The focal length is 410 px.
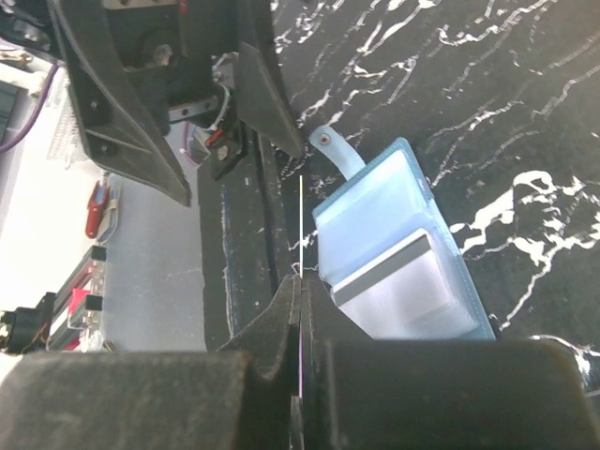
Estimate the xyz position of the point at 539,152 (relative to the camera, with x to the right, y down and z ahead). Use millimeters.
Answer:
(137, -41, 228)

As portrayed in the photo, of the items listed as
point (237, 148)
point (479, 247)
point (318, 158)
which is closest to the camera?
point (479, 247)

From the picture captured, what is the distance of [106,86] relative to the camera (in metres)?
0.220

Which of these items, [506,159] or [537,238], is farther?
[506,159]

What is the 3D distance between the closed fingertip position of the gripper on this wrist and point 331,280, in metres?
0.163

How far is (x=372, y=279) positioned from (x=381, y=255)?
0.018 meters

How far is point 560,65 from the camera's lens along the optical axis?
231 mm

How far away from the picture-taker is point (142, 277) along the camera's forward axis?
2.151ft

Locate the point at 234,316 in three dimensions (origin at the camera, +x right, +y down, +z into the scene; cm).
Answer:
(-6.8, 9.6, 42.5)

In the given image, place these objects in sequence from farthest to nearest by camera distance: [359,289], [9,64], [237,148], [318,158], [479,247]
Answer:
1. [9,64]
2. [237,148]
3. [318,158]
4. [359,289]
5. [479,247]

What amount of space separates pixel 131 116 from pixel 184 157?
42.1cm

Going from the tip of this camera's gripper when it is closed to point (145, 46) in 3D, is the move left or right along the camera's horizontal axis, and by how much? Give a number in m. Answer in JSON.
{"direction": "left", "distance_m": 0.094}

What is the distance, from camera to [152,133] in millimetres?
231

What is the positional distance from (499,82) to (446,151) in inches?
2.08

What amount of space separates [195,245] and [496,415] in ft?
1.720

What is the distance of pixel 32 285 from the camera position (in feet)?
6.584

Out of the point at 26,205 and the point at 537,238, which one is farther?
the point at 26,205

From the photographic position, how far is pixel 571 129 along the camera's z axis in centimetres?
21.7

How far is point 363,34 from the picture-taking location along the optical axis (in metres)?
0.377

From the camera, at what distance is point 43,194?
229.1 cm

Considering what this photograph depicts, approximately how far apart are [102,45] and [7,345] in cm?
97.8

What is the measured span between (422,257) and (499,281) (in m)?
0.046

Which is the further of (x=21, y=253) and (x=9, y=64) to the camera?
(x=21, y=253)

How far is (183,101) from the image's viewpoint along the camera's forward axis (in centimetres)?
30.3

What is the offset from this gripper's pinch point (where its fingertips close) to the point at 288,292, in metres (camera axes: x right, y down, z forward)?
(0.001, 0.000, -0.032)

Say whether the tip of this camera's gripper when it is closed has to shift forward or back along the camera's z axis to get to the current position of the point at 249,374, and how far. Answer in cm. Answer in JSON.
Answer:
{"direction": "back", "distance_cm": 11.1}

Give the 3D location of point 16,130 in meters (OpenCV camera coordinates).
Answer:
(-1.679, -0.558, 2.426)
